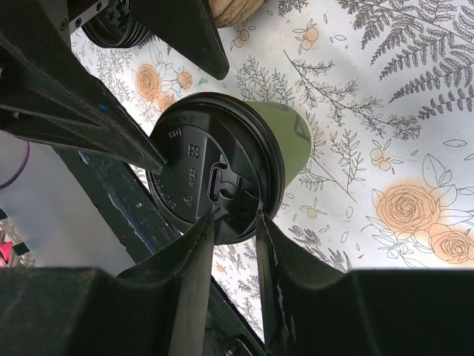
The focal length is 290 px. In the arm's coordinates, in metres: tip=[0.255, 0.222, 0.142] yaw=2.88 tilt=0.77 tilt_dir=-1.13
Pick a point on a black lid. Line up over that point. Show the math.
Black lid: pixel (224, 168)
Going straight down, the gripper lands at: (242, 213)
Gap right in the picture ≈ -0.009 m
Gap up in the picture ≈ 0.023 m
Picture right, in the arm's axes = (cos(yaw), sin(yaw)) = (cos(2.88), sin(2.88)) = (-0.966, 0.259)
Picture up, in the arm's axes = (-sin(yaw), cos(yaw)) = (-0.259, -0.966)
Move = gap right · picture right + gap up · picture up = -0.009 · (-0.966, 0.259) + 0.023 · (-0.259, -0.966) = (0.003, -0.025) m
New position = tip + move = (0.255, 0.222) + (0.003, -0.025) = (0.258, 0.197) m
Distance to move = √(0.003² + (-0.025)²) = 0.025 m
Lined up before moving (within 0.02 m)? 0.025 ≥ 0.02, so no
